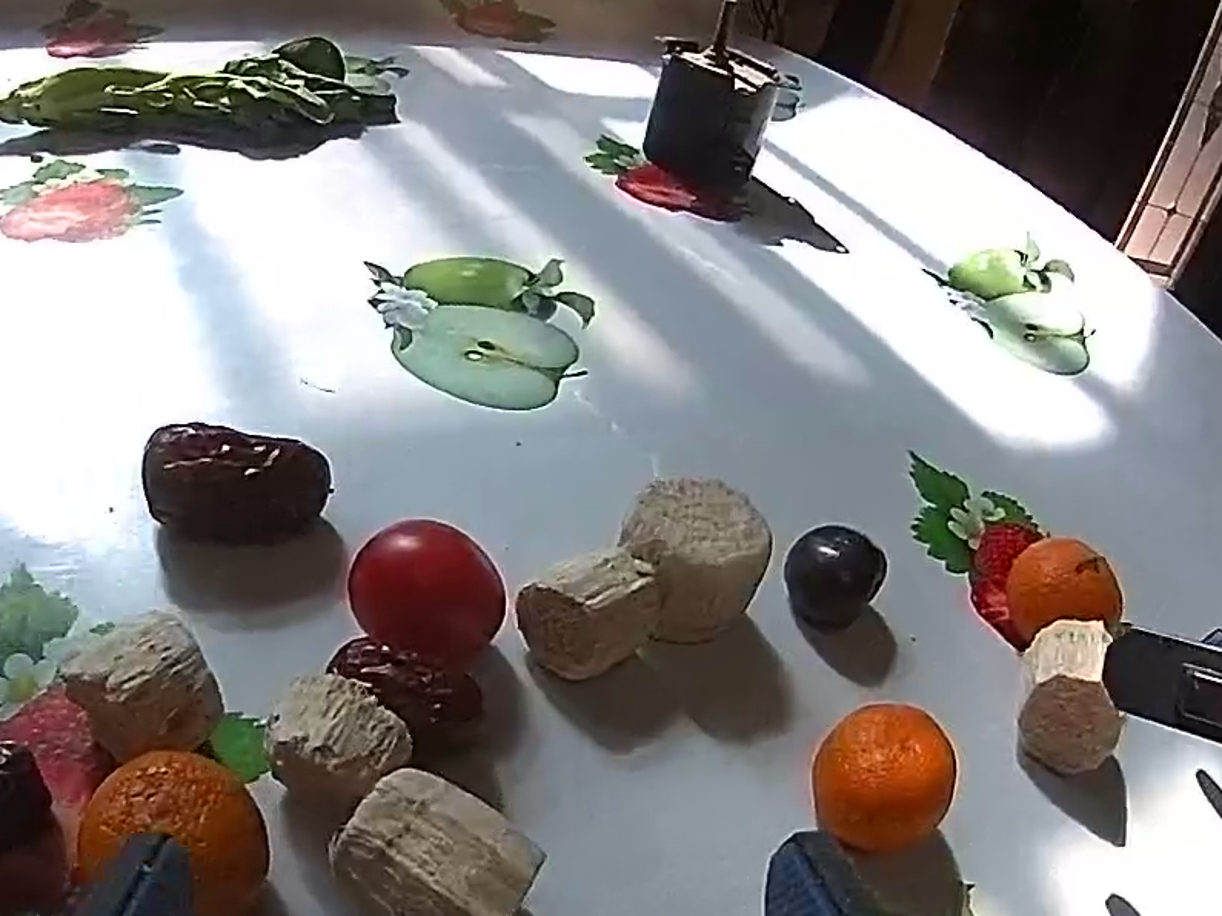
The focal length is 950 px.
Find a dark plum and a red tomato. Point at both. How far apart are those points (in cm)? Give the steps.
Dark plum: pixel (836, 570), depth ≈ 21.8 cm
Red tomato: pixel (429, 590), depth ≈ 18.8 cm
Offset across the image ≈ 9.6 cm
Depth offset = 21.8 - 18.8 = 3.0 cm
Straight-line distance = √(offset across the image² + depth offset²) = √(9.6² + 3.0²) = 10.1 cm
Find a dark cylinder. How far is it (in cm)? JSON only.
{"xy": [706, 109], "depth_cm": 39.0}
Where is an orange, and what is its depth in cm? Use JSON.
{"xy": [887, 778], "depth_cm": 17.1}
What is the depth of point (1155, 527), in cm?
28.5
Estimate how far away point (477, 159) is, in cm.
39.4
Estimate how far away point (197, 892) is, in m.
0.142
